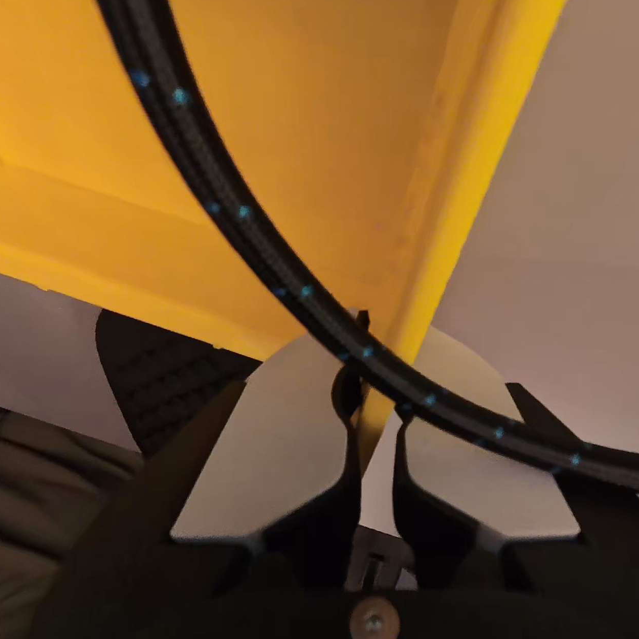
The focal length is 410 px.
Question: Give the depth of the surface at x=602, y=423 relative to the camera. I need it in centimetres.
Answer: 18.7 cm

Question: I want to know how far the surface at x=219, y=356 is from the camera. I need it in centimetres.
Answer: 22.5 cm

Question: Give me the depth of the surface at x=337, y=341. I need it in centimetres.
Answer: 6.4 cm

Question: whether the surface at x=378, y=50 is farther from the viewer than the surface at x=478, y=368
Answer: yes

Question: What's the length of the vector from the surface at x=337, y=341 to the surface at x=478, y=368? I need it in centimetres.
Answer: 4.9 cm

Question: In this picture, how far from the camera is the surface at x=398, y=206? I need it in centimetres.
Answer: 15.4 cm

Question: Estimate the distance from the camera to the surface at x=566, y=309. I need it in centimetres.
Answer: 15.9 cm

